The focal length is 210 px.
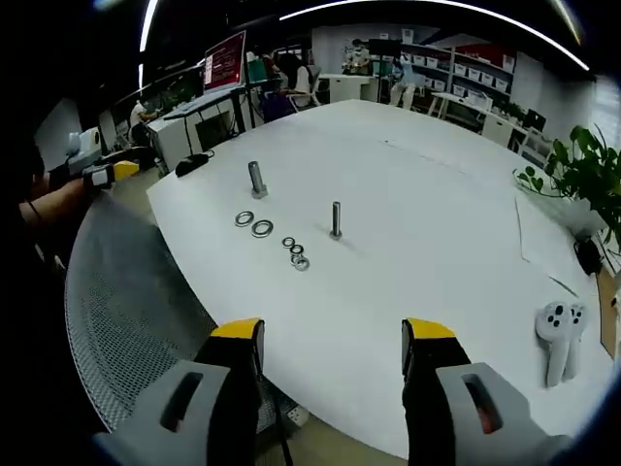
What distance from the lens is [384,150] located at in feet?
1.599

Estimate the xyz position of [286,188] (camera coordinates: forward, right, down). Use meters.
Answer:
(0.380, -0.068, -0.082)

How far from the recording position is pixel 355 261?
0.260 m

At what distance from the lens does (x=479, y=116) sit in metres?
2.766

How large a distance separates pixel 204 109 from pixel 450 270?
80.0 cm

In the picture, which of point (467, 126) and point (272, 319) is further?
point (467, 126)

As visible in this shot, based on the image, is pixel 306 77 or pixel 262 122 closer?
pixel 306 77

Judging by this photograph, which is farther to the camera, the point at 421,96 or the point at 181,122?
the point at 421,96

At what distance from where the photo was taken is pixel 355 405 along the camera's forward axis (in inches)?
5.57

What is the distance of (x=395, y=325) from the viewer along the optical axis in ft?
0.648

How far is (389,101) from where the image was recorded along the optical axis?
12.154ft

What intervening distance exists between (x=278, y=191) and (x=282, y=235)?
0.378ft

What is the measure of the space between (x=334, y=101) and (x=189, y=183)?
12.538 feet

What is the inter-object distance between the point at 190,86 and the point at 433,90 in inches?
212.66

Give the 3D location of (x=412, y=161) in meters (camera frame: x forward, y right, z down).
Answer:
(0.448, 0.220, -0.172)

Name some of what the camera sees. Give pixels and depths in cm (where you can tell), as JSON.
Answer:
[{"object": "white table", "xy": [408, 184], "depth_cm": 37.6}, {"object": "thick threaded stud", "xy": [257, 179], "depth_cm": 34.3}, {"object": "potted plant", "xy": [572, 179]}, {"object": "thinner stud", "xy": [336, 219], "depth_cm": 26.5}]

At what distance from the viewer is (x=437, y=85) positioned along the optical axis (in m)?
3.624

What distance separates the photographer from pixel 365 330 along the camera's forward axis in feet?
0.647
